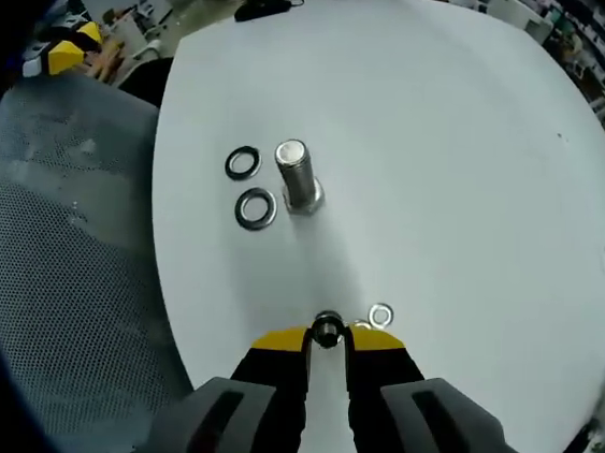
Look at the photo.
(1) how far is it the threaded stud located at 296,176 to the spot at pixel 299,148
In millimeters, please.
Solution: 17 mm
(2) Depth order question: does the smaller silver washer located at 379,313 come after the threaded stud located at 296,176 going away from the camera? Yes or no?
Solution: Yes
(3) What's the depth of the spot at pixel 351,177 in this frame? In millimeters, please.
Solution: 181 mm
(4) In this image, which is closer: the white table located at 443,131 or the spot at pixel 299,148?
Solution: The spot at pixel 299,148
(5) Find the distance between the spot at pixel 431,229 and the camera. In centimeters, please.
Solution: 16.2 cm
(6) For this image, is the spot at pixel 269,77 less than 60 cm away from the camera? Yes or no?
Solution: Yes
